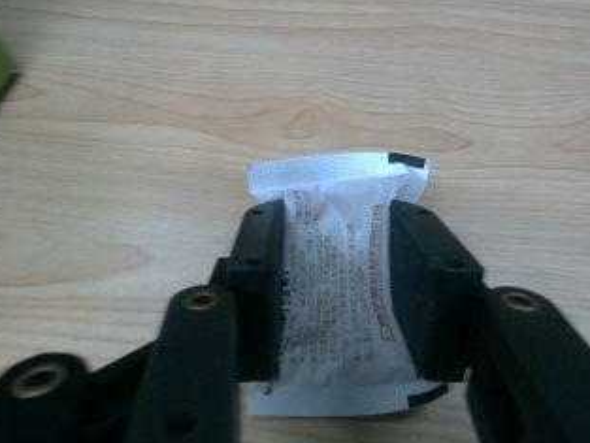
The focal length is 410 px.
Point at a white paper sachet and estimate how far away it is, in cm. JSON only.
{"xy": [347, 376], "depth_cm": 8.1}
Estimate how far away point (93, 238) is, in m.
0.126
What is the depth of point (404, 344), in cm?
8.3
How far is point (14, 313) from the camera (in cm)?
11.4
